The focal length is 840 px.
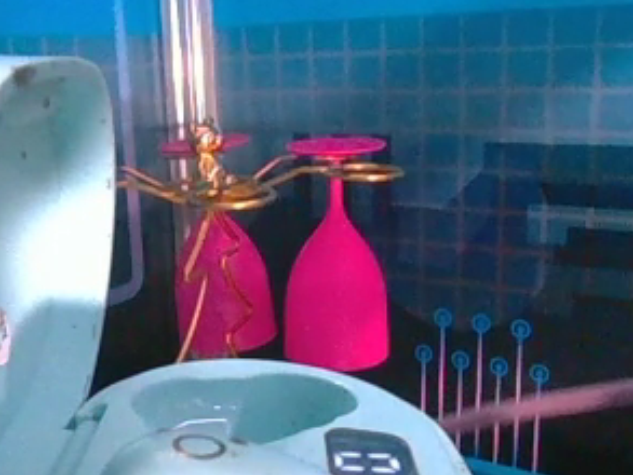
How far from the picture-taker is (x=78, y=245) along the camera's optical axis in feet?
0.309

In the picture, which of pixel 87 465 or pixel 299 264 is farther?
pixel 299 264

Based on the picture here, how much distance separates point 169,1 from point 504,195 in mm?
382

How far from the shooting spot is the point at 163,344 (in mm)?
900

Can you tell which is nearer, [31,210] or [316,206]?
[31,210]

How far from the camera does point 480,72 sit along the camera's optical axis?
2.425 ft

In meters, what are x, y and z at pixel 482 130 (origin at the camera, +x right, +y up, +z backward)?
(0.143, 0.093, -0.748)

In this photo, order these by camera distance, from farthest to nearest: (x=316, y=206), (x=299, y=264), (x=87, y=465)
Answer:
(x=316, y=206) > (x=299, y=264) > (x=87, y=465)

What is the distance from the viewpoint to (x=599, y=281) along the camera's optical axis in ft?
2.371

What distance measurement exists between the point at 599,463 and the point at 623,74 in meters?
0.333

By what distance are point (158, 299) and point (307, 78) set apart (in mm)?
280

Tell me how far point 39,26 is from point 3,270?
0.704 meters

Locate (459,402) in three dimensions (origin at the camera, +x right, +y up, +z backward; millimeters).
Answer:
(134, -158, -812)

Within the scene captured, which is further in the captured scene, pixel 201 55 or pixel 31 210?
pixel 201 55

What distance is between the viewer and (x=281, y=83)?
83.9cm

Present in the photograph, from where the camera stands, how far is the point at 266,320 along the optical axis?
68.6 cm

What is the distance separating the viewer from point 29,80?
0.216 ft

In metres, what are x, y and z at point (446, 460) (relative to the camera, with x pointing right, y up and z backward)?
(0.012, -0.021, -0.079)

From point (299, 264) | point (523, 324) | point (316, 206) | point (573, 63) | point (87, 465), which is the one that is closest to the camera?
point (87, 465)

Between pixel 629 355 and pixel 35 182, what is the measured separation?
0.708 metres

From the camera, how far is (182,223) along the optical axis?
0.911 m

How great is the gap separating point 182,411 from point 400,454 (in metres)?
0.026

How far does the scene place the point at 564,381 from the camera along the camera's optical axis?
2.474 feet
